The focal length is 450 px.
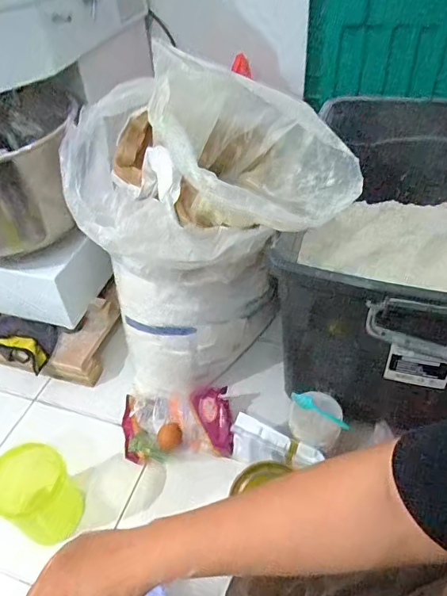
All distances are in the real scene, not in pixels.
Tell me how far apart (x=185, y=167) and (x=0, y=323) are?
0.66 metres

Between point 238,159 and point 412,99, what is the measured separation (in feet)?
1.98

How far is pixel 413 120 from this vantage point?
1.08m

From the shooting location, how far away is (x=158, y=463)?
842mm

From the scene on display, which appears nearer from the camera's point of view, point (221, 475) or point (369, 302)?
point (369, 302)

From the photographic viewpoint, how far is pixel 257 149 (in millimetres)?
716

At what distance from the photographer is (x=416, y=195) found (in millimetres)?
1244

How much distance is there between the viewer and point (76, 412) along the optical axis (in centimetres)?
94.9

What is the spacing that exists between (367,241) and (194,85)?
512mm

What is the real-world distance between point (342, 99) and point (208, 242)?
64.0cm

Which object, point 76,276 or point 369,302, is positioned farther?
point 76,276

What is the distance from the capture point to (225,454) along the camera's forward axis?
848 millimetres

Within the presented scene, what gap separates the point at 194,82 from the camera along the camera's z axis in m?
0.63

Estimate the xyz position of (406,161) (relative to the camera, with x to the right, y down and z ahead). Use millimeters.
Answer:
(464, -346, 1140)

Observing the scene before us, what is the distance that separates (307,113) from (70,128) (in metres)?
0.33

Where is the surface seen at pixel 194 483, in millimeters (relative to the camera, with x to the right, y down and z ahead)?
(-53, 343, 832)

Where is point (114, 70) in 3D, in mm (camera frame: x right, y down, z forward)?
(-262, -549, 1086)

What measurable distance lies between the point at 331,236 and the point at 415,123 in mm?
384

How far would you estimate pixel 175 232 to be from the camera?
61.9 cm

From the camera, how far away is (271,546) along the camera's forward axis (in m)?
0.36

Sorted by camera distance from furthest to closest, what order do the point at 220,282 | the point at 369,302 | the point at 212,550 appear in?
the point at 220,282 → the point at 369,302 → the point at 212,550

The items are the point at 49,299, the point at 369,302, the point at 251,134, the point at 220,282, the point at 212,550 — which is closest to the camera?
the point at 212,550

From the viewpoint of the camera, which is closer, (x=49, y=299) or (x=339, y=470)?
(x=339, y=470)
